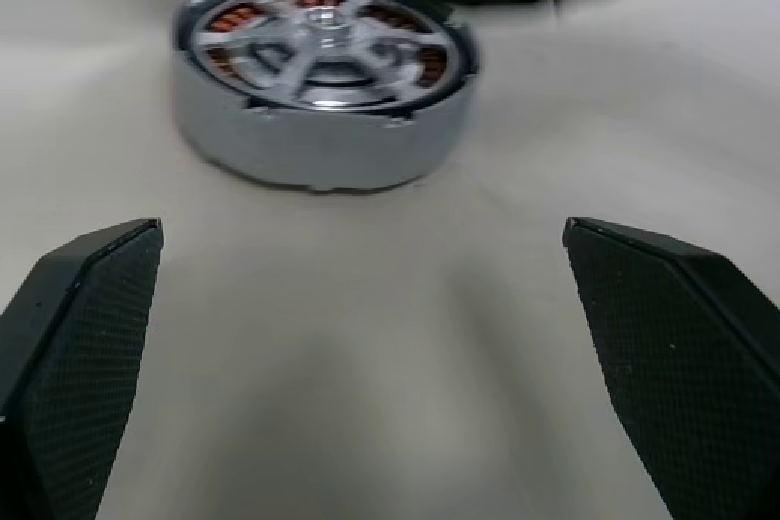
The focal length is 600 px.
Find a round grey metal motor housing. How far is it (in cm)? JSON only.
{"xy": [324, 82], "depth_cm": 17.0}
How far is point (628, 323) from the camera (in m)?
0.084
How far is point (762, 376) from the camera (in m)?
0.060
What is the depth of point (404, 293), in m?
0.144
